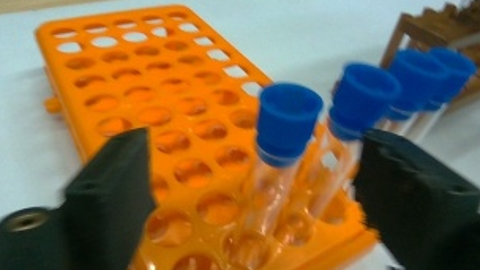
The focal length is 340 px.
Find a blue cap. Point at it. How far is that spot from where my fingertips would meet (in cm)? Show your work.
Where the fingertips would meet: at (252, 163), depth: about 11.4 cm
Blue cap: at (291, 105), depth: about 9.1 cm
Ahead = object depth - fingertip depth = 9.1 - 11.4 = -2.3 cm
Right of the fingertips: about 0.9 cm
Down from the fingertips: about -1.7 cm
Total distance = sqrt(ahead^2 + right^2 + down^2) = sqrt((-2.3)^2 + 0.9^2 + (-1.7)^2) = 3.0 cm
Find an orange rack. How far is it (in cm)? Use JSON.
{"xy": [144, 68], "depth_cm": 22.2}
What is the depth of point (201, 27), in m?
0.273
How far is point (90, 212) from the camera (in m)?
0.068
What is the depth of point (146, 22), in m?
0.269
